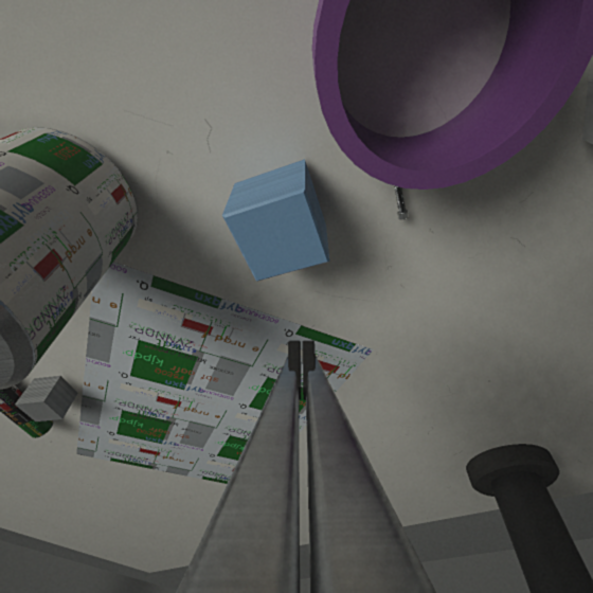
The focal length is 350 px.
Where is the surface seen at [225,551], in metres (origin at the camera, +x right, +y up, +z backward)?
(-0.017, -0.060, -0.081)

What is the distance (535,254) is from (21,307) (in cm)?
26.5

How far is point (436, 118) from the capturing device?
0.558 feet

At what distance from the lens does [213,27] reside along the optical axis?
0.488ft

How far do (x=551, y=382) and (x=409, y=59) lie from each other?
0.288 metres

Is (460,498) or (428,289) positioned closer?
(428,289)

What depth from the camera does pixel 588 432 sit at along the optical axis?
35.2cm

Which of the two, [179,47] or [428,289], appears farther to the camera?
[428,289]

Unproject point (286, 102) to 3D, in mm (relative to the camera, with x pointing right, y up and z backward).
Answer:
(-5, 93, -167)

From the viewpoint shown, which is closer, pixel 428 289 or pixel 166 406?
pixel 428 289

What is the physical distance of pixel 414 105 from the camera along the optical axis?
16.7 cm

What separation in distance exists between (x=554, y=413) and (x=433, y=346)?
6.49 inches

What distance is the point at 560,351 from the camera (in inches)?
10.83

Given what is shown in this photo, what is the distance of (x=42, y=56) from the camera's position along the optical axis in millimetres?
157

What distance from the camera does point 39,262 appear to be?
127mm

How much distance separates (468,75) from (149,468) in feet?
1.566

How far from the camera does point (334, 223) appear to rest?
207 mm

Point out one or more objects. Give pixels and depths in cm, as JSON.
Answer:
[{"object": "bolt", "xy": [400, 204], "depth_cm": 19.4}, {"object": "block", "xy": [47, 398], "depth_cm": 28.9}, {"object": "cube", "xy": [277, 221], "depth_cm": 16.2}, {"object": "battery", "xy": [19, 416], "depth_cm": 31.4}, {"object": "can", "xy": [53, 237], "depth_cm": 13.5}]
